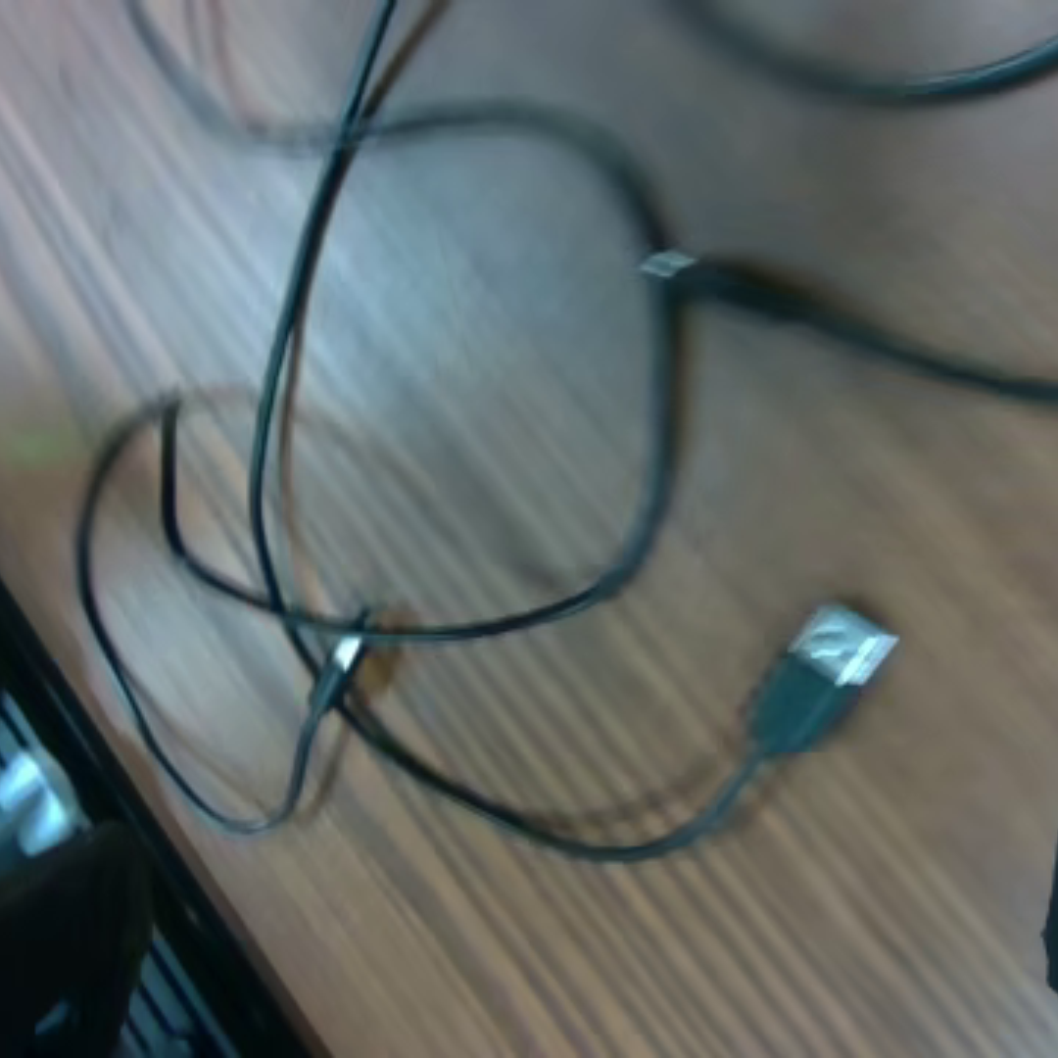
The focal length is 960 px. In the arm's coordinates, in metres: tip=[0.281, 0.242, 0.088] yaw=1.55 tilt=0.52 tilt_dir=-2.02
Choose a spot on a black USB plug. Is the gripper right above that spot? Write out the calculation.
Black USB plug: pixel (821, 674)
Going straight down, the gripper lands at: (859, 610)
Gap right in the image ≈ -0.006 m
Gap up in the image ≈ -0.013 m
Image right, in the arm's axes = (cos(yaw), sin(yaw)) = (cos(1.55), sin(1.55)) = (0.021, 1.000)
Image up, in the arm's axes = (-sin(yaw), cos(yaw)) = (-1.000, 0.021)
Move = gap right * image right + gap up * image up = -0.006 * (0.021, 1.000) + (-0.013) * (-1.000, 0.021) = (0.013, -0.006) m
Goal = tip + move = (0.281, 0.242) + (0.013, -0.006) = (0.294, 0.236) m
Distance to move = sqrt(0.013^2 + (-0.006)^2) = 0.014 m
Lined up (within 0.02 m)? 0.014 < 0.02, so yes
